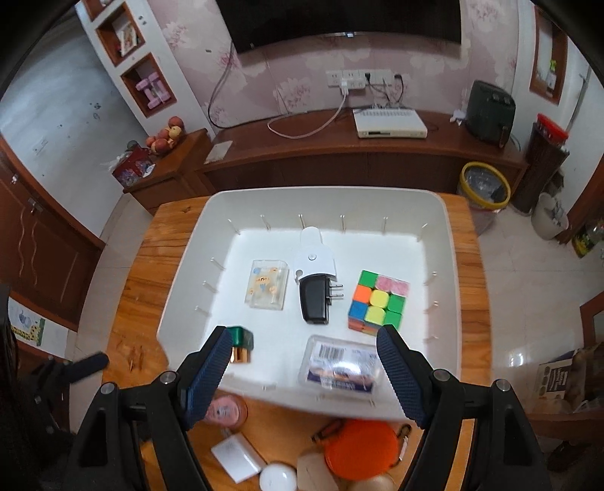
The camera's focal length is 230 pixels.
**distance from camera to the spot at 386,284?**
22.5 cm

**Measure the straight-line distance from the spot at 386,284 to the spot at 486,335.**
16.3 cm

**Which is farther from the spot the photo was taken from, the spot at 280,120 or the spot at 486,335?**
the spot at 280,120

**What is the distance between the camera and the spot at 207,147?**
108.3 cm

**From the camera's viewpoint, is the spot at 130,152 closer in than the spot at 430,281? Answer yes or no.**
no

**60 cm — is the spot at 202,289 closer than that to the camera? Answer yes or no.**
yes

